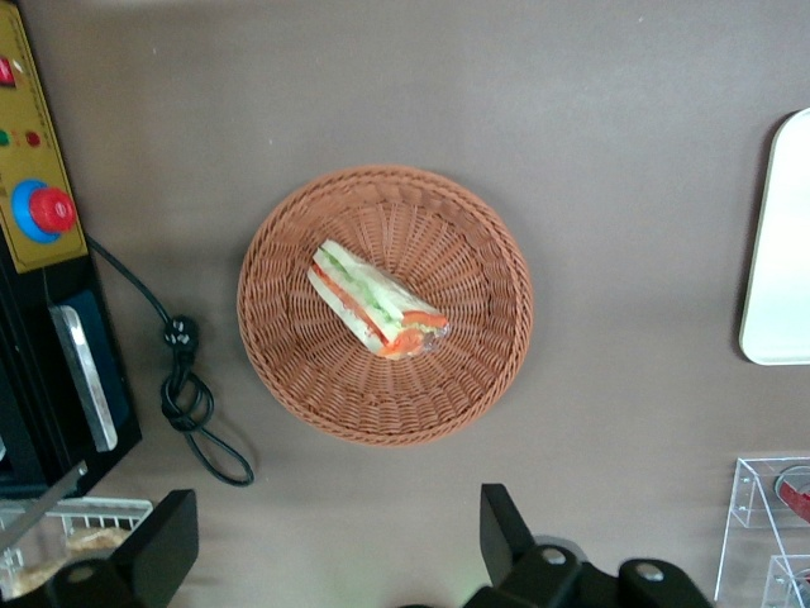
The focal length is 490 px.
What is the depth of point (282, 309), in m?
0.53
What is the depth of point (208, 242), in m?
0.53
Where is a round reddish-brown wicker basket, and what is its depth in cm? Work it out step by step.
Location: (409, 221)
Edges: (238, 305), (532, 305)
Apparent size = 532 − 238 = 294 px
Physical size ≈ 29.5 cm
Depth = focal length × physical size / apparent size = 490 × 29.5 / 294 = 49.2 cm
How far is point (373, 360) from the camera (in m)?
0.55
